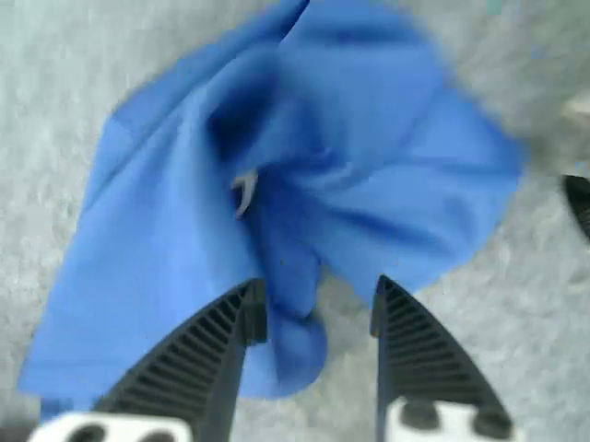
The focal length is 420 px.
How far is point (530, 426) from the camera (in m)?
0.227
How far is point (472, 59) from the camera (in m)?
0.202
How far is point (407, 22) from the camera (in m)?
0.200
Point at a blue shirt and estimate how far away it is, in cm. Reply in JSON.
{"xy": [369, 138], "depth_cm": 20.8}
